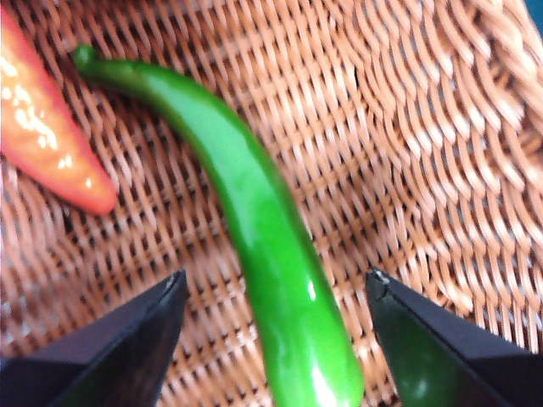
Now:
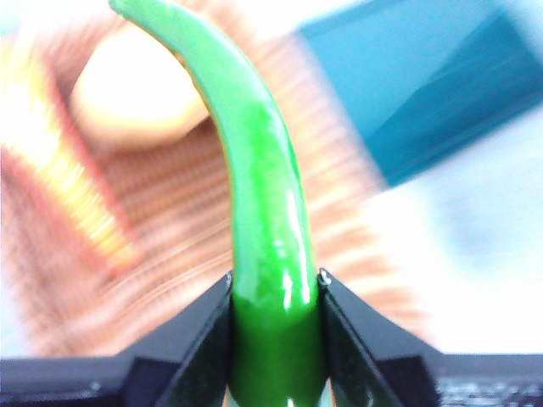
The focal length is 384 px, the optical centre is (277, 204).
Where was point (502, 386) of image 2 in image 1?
on the gripper
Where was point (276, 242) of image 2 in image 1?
moved
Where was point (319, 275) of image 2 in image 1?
moved
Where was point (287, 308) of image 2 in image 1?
moved
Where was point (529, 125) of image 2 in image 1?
out of view
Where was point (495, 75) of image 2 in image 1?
out of view
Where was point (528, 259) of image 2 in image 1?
out of view
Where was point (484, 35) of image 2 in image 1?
out of view
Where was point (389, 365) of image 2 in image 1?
on the gripper
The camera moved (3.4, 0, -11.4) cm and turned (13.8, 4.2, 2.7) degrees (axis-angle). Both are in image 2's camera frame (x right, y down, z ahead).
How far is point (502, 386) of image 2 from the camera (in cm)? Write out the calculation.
In image 1: it moves with the camera, so can't triangulate
Depth by eye ≈ 5.2 cm
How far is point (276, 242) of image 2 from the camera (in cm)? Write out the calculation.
In image 1: it moved, so can't triangulate
Depth by eye ≈ 10.4 cm
